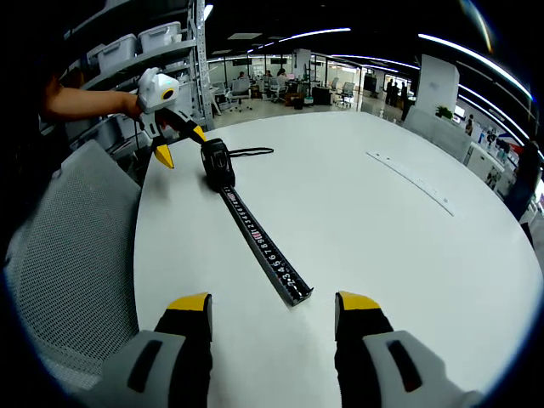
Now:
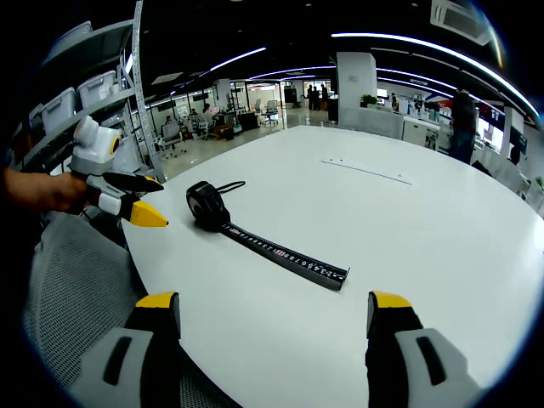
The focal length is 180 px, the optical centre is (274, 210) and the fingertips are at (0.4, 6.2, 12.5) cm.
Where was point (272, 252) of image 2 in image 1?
[250, 231]
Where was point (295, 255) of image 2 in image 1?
[269, 244]
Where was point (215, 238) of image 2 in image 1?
[212, 197]
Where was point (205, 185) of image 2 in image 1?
[216, 143]
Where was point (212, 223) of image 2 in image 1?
[215, 181]
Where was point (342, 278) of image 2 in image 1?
[301, 296]
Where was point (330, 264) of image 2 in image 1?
[297, 272]
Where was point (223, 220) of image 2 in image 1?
[227, 182]
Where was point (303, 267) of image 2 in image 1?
[268, 262]
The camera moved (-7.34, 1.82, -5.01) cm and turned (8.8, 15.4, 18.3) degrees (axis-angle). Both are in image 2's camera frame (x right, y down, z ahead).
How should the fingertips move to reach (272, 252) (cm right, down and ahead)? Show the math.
In image 1: (250, 231)
Lens distortion: small
Without the rotation = (250, 231) rotated by (-8.8, -15.4, -18.3) degrees = (210, 278)
Shift in x = 210 − 272 = -62 px
Pixels from centre = 210 − 274 = -64 px
Depth = (focal length × move right − pixels from centre × move ahead) / shift = (180 × (-7.34) − (-64) × (-5.01)) / (-62) = (-1321.2 − 320.64) / (-62) = -1641.84 / (-62) = 26.5 cm
Right of the camera = (x − centre x) × depth / focal length = (272 − 274) × 26.5 / 180 = -0.3 cm
Down from the camera = (y − centre y) × depth / focal length = (252 − 210) × 26.5 / 180 = 6.2 cm
Offset = (right, down, depth) − fingertips = (-0.3, 6.2, 26.5) − (0.4, 6.2, 12.5) = (-0.7, 0.0, 14.0) cm
Would closing now pinch that exact spot? no
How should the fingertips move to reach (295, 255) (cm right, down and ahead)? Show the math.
In image 1: (269, 244)
Lens distortion: small
Without the rotation = (269, 244) rotated by (-8.8, -15.4, -18.3) degrees = (235, 283)
Shift in x = 235 − 295 = -60 px
Pixels from centre = 235 − 274 = -39 px
Depth = (focal length × move right − pixels from centre × move ahead) / shift = (180 × (-7.34) − (-39) × (-5.01)) / (-60) = (-1321.2 − 195.39) / (-60) = -1516.59 / (-60) = 25.3 cm
Right of the camera ≈ 2.9 cm
Down from the camera ≈ 6.5 cm
Offset = (right, down, depth) − fingertips = (2.9, 6.5, 25.3) − (0.4, 6.2, 12.5) = (2.5, 0.3, 12.8) cm
Would closing now pinch that exact spot? no
